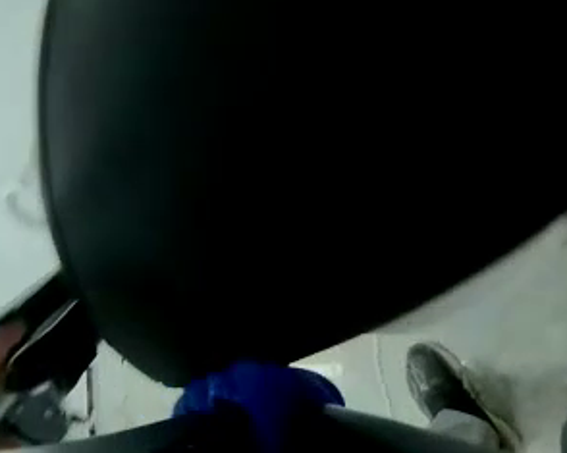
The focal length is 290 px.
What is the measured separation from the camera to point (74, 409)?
2.957m

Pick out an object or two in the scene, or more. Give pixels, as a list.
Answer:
- blue cloth (261, 398)

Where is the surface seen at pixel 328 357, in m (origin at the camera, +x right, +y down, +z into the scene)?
(0.127, 0.357, 0.740)

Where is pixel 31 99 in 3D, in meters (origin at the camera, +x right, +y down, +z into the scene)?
(-0.892, -0.487, 0.816)

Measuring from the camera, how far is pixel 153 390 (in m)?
1.607

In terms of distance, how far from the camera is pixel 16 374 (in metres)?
0.152

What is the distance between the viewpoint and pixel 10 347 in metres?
0.150

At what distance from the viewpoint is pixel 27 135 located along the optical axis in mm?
949

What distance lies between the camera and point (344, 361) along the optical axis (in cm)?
70.3

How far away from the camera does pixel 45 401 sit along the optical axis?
0.163 meters

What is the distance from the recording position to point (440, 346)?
0.531 meters
